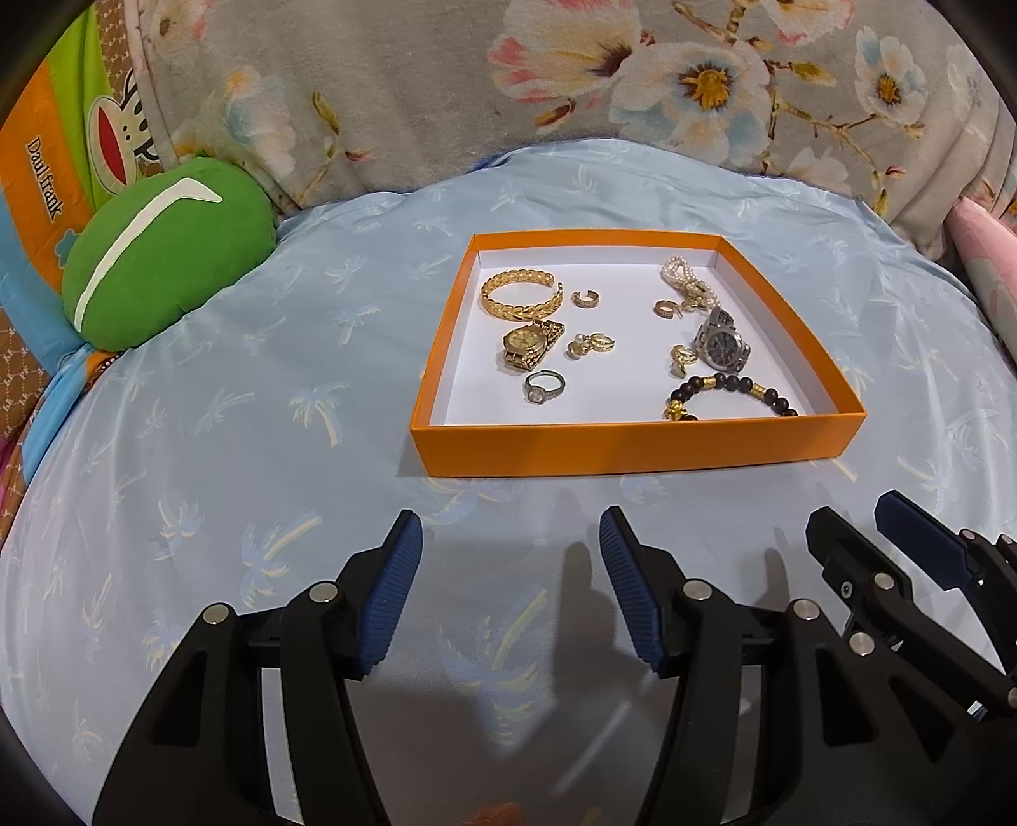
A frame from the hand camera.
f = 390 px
the gold watch seen at x=532, y=344 width, estimated - 2.2 centimetres
true distance the gold watch seen at x=532, y=344 to the orange shallow box seen at x=635, y=445 - 8.6 centimetres
direct distance the floral grey blanket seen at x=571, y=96–the silver watch seen at x=722, y=338 - 37.0 centimetres
the floral grey blanket depth value - 34.5 centimetres
farther one between the silver watch seen at x=722, y=338 and the orange shallow box - The silver watch
